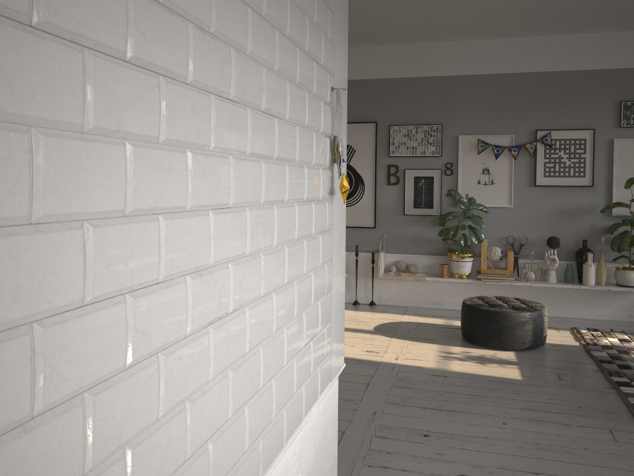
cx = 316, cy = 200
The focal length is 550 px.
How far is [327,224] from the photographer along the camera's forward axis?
206 cm

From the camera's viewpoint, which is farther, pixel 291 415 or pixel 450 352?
pixel 450 352

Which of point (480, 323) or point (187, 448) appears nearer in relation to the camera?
point (187, 448)

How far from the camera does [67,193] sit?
0.72m

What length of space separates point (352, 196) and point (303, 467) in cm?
468

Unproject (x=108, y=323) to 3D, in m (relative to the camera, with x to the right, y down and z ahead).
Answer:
(-0.31, 0.18, 0.81)

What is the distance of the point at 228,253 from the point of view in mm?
1209

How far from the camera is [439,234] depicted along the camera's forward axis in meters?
5.92

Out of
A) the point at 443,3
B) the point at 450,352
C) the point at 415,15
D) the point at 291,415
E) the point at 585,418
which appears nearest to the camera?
the point at 291,415

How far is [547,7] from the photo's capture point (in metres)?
4.93

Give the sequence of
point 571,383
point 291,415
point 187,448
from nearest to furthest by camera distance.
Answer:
1. point 187,448
2. point 291,415
3. point 571,383

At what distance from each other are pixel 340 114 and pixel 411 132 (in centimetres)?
430

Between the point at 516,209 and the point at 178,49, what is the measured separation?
5567 millimetres

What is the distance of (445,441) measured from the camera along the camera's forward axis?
9.69ft

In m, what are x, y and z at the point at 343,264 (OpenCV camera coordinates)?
(0.12, 0.28, 2.34)

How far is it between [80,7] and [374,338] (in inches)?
179

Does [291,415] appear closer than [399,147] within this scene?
Yes

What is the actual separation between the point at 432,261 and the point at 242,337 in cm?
518

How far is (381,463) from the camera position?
271 centimetres

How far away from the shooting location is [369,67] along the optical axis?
6.38 meters

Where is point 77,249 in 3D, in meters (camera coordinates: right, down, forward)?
(-0.32, 0.07, 0.74)

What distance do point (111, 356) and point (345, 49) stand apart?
70.1 inches

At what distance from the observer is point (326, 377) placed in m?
2.08
